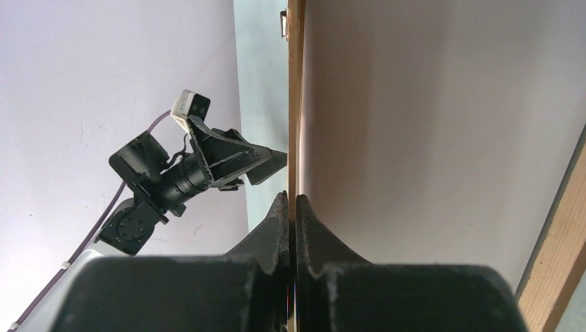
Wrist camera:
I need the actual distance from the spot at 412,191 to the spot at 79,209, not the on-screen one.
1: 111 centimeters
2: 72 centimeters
2
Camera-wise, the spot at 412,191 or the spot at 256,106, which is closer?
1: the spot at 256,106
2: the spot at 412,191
2
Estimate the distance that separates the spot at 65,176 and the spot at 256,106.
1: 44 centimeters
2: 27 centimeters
1
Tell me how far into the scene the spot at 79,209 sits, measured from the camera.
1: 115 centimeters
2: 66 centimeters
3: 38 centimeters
2
